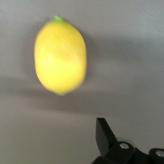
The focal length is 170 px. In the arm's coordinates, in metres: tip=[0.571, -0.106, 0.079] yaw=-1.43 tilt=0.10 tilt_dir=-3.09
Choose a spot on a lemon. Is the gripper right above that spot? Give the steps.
Lemon: pixel (60, 57)
Going straight down, the gripper lands at: (51, 94)
Gap right in the picture ≈ 0.013 m
Gap up in the picture ≈ 0.065 m
Picture right, in the arm's axes = (cos(yaw), sin(yaw)) = (cos(-1.43), sin(-1.43)) = (0.140, -0.990)
Picture up, in the arm's axes = (-sin(yaw), cos(yaw)) = (0.990, 0.140)
Move = gap right * picture right + gap up * picture up = 0.013 * (0.140, -0.990) + 0.065 * (0.990, 0.140) = (0.066, -0.004) m
New position = tip + move = (0.571, -0.106) + (0.066, -0.004) = (0.637, -0.110) m
Distance to move = sqrt(0.066^2 + (-0.004)^2) = 0.066 m
Lined up (within 0.02 m)? 0.066 >= 0.02, so no
